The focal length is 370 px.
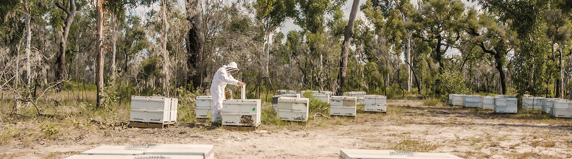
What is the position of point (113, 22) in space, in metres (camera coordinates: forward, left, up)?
(17.09, 7.86, 2.60)

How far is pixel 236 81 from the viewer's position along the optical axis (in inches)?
392

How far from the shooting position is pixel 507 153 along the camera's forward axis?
6.93m

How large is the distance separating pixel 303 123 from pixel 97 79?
6676 millimetres

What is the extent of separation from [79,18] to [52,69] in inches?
397

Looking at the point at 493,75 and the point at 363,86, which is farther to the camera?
the point at 493,75

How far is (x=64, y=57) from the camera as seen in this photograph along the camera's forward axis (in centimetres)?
2018

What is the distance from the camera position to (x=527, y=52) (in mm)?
16400

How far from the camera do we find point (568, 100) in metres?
13.9

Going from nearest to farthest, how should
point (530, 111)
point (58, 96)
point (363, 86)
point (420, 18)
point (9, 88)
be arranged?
point (9, 88)
point (58, 96)
point (530, 111)
point (420, 18)
point (363, 86)

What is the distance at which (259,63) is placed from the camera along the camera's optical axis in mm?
18830

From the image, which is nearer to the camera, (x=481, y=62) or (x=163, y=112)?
(x=163, y=112)

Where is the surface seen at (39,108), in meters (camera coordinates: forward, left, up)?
(10.58, 6.94, -0.83)

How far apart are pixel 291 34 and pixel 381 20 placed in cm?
2224

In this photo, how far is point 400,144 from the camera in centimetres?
745

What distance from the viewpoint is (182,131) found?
915 cm

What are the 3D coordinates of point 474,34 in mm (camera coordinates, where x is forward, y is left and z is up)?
(23665, -12041, 2909)

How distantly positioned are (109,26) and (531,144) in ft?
46.7

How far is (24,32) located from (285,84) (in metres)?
17.4

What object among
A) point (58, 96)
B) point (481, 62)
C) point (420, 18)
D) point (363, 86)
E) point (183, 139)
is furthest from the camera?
point (481, 62)

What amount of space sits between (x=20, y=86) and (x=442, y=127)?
1541cm

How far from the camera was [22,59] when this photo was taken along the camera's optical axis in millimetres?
14123

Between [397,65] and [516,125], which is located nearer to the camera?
[516,125]
